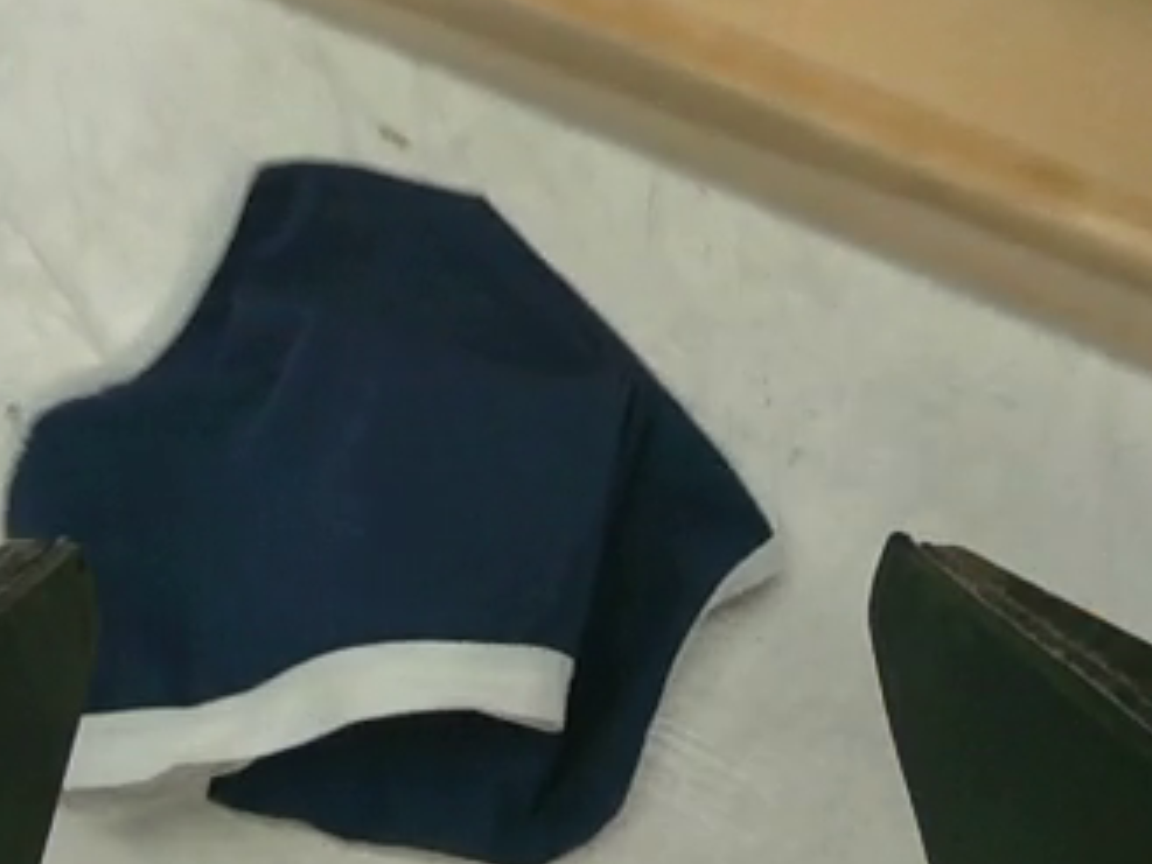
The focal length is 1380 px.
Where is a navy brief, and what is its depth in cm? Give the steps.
Pixel: (369, 494)
Edges: (141, 372), (622, 811)
Span in the image = sqrt((622 - 141)^2 + (811 - 372)^2) = 651 px
True span: about 16.7 cm
Distance = focal length * true span / span in the image = 1380 * 16.7 / 651 = 35.4 cm
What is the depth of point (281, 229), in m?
0.381
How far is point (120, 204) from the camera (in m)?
0.401
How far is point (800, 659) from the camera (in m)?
0.354
